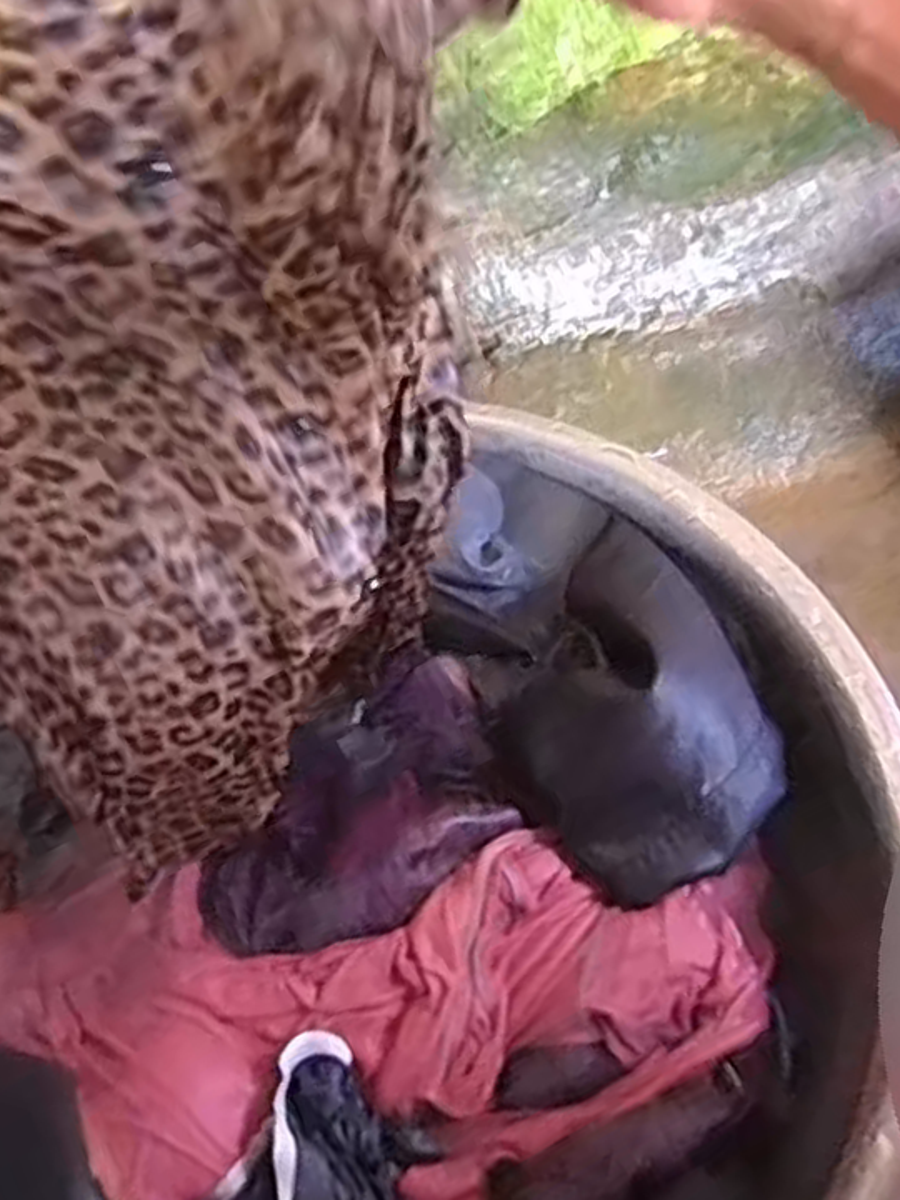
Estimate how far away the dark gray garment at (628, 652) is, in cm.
71.8
